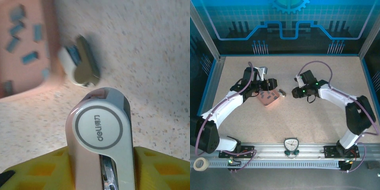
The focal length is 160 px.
I want to know how far the staples at <30, 57> is from the stapler at <100, 131>. Answer in mm. Leave out the unit. 214
How far off is the staples at <30, 57> from whoever took this picture in mm? Leave out the unit. 241
Seen from the camera, which is farther off, the point at <115, 54> or the point at <61, 158>? point at <115, 54>
From this vantage point, how far off is the stapler at <100, 131> in mm? Leave out the unit. 67
Is the point at <25, 25> located more distant from the camera compared to the point at <93, 133>? (Y/N) Y
which is deeper the point at <87, 67> or the point at <34, 155> point at <34, 155>
Camera-to-point at <93, 47> range in mm? Leave out the unit. 214
